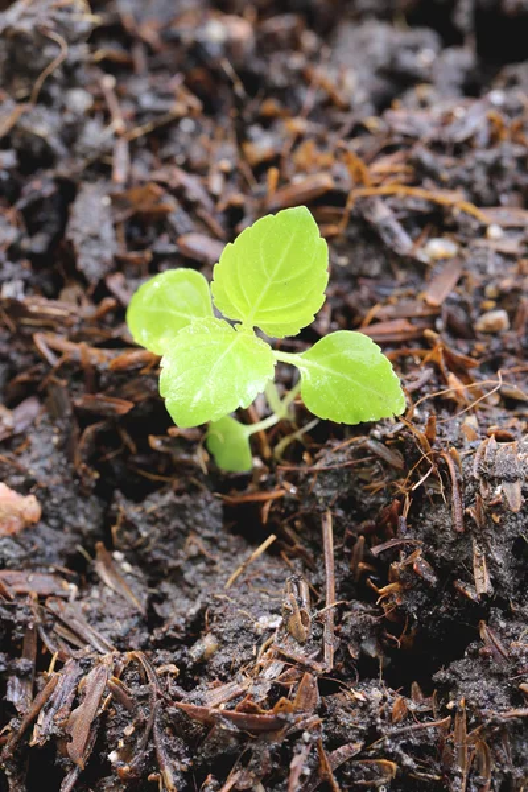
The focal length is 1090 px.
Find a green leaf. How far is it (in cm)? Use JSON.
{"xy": [273, 273], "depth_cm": 15.7}
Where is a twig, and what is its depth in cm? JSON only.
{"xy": [329, 589], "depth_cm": 15.9}
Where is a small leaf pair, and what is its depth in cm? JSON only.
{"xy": [243, 358], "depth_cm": 15.6}
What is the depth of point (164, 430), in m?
0.185
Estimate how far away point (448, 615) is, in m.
0.155
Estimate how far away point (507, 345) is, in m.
0.185
